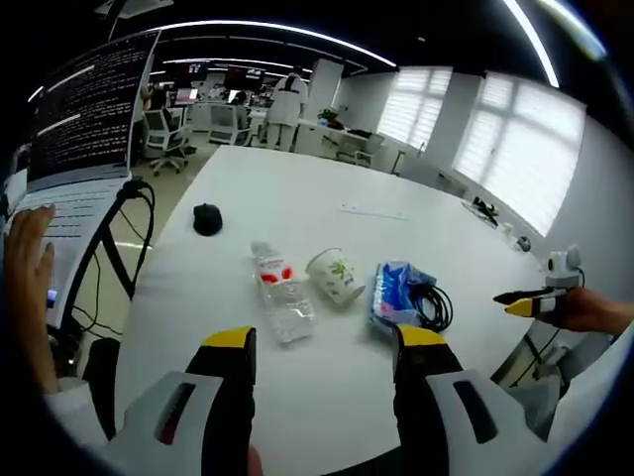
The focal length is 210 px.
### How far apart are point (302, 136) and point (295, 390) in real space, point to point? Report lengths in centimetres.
I get 322.3 cm.

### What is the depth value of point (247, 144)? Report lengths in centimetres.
Roughly 254.2 cm from the viewpoint.

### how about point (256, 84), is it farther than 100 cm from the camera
Yes

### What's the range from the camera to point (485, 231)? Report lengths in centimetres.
Roughly 102.1 cm.

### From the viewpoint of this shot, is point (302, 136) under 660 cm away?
Yes

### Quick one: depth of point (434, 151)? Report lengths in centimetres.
290.6 cm from the camera.

